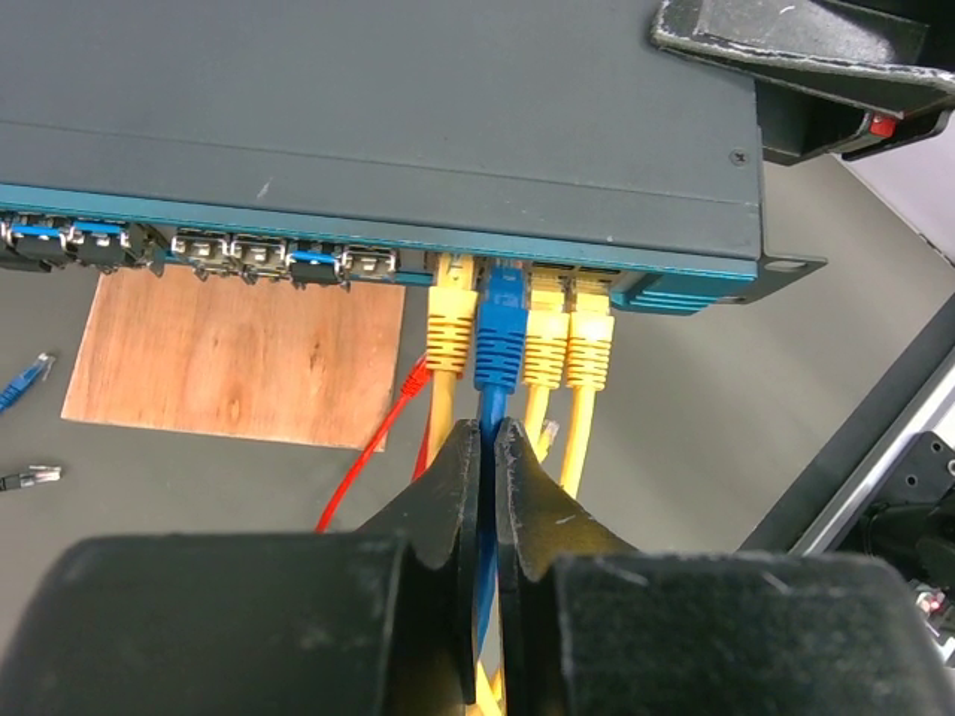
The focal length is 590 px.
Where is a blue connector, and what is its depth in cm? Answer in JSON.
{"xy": [38, 372], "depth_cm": 40.7}
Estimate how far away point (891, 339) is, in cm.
51.0
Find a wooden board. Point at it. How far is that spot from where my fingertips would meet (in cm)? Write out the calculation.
Where the fingertips would meet: at (488, 434), depth ~ 14.9 cm
Wooden board: at (220, 357), depth ~ 42.1 cm
Ahead = object depth - fingertip depth = 42.1 - 14.9 = 27.2 cm
Right of the fingertips ~ -19.3 cm
Down from the fingertips ~ -2.0 cm
Straight-line distance = sqrt(ahead**2 + right**2 + down**2) = sqrt(27.2**2 + (-19.3)**2 + (-2.0)**2) = 33.4 cm
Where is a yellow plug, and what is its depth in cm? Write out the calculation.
Pixel: (452, 297)
Edge pixels: (425, 358), (465, 360)
Span in the image = sqrt((465 - 425)**2 + (360 - 358)**2) = 40 px
True span ~ 1.1 cm
Depth = focal length * true span / span in the image = 590 * 1.1 / 40 = 16.2 cm
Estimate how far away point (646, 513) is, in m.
0.442
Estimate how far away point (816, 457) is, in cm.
47.6
